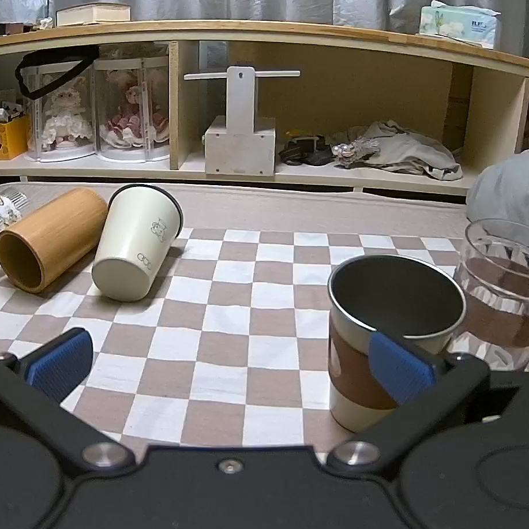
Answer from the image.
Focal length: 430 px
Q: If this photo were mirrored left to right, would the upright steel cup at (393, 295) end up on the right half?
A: no
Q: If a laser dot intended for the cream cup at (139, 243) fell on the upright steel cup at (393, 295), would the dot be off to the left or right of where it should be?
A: right
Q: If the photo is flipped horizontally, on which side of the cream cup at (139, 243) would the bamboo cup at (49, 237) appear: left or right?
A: right
